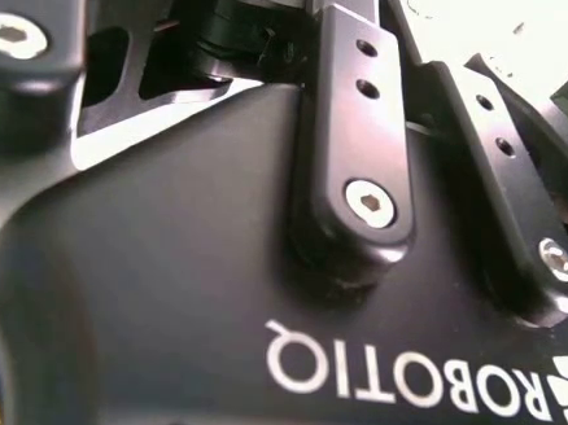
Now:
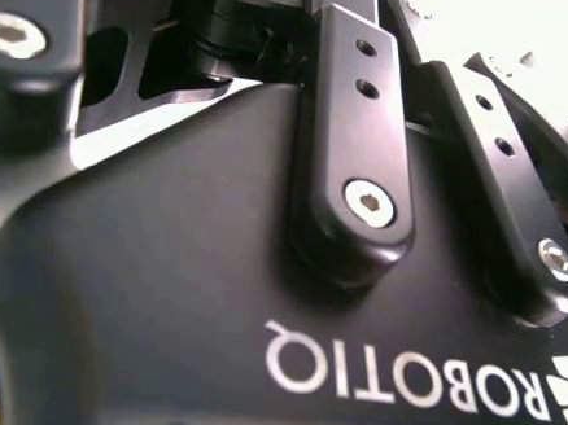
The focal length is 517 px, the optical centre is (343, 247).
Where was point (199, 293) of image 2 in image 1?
moved
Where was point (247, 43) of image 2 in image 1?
moved
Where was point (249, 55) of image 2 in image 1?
moved
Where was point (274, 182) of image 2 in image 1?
moved
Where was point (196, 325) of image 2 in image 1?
moved
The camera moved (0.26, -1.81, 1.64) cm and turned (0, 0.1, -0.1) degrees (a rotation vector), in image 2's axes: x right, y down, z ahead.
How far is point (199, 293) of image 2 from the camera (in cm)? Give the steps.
Match in image 1: it moved, so can't triangulate
Estimated depth ~ 6.5 cm
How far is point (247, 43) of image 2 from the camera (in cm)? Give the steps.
Match in image 1: it moved, so can't triangulate
Estimated depth ~ 12.5 cm
